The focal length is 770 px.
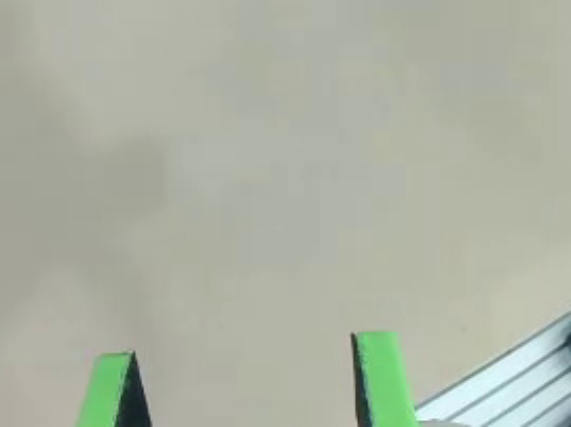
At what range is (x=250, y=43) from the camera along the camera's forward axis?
32.9cm

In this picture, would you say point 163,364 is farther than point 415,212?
No

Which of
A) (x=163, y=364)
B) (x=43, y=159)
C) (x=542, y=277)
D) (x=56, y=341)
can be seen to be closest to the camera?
(x=43, y=159)

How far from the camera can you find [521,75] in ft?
1.314

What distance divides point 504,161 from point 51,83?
0.799ft

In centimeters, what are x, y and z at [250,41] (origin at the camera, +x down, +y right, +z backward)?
(-7.5, -1.5, -32.9)

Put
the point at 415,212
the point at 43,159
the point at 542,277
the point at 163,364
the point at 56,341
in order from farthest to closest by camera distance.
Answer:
the point at 542,277 → the point at 415,212 → the point at 163,364 → the point at 56,341 → the point at 43,159

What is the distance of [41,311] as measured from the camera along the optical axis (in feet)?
1.043

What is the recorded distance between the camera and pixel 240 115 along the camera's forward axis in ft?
1.101

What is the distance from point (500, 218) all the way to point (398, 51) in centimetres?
11.9

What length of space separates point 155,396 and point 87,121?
134 mm

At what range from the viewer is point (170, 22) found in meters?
0.311

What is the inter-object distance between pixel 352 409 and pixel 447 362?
0.064m

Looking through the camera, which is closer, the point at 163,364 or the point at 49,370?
the point at 49,370

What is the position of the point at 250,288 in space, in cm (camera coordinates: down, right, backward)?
(3.5, -1.6, -36.0)

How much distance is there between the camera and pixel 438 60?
0.374 metres

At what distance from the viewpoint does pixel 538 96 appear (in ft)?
1.345

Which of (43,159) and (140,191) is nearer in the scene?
(43,159)

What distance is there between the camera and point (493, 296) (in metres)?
0.432

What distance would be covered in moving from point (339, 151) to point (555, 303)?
193 millimetres

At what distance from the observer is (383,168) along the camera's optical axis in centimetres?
37.5

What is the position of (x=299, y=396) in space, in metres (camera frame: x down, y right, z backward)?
(0.094, 0.008, -0.389)

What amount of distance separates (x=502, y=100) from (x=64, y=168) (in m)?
0.231
